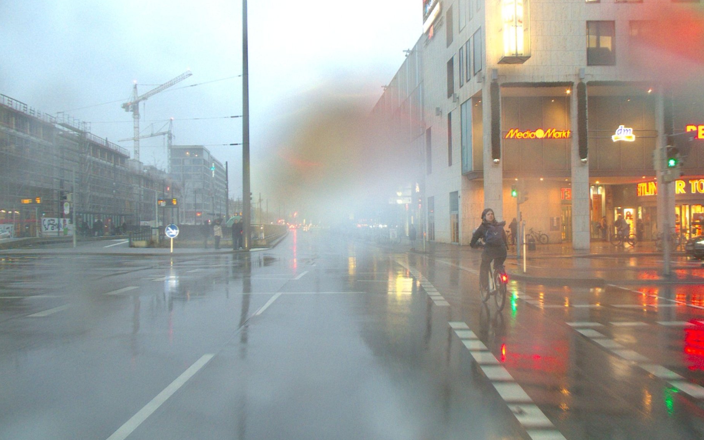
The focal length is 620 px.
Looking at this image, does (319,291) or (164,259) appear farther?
(164,259)

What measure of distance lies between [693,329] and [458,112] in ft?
114

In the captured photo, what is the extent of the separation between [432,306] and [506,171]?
12463 mm

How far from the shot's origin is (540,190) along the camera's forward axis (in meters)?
42.1

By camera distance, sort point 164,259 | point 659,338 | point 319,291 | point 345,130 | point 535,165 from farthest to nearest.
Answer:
point 345,130
point 535,165
point 164,259
point 319,291
point 659,338

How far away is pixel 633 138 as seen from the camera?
36105 millimetres

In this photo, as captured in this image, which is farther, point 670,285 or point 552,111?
point 552,111

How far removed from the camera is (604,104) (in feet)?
129

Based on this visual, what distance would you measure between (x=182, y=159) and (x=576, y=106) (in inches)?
874

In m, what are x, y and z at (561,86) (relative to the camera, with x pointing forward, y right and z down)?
(36.81, 12.56, -7.59)

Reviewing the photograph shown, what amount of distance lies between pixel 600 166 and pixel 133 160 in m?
28.0

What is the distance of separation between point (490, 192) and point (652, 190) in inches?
602

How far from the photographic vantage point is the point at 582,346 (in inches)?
295

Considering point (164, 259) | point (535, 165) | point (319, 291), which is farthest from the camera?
point (535, 165)

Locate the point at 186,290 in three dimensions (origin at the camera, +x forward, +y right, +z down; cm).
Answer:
(2955, -788, 319)

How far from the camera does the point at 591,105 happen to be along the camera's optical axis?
3934cm

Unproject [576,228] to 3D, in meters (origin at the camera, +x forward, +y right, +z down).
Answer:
(35.75, 13.04, 0.46)

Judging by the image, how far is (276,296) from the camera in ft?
40.5

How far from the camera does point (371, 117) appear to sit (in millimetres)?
46974

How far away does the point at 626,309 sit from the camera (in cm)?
1018

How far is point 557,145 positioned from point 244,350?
117ft

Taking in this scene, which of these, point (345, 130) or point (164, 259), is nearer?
point (164, 259)

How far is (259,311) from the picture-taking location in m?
10.2
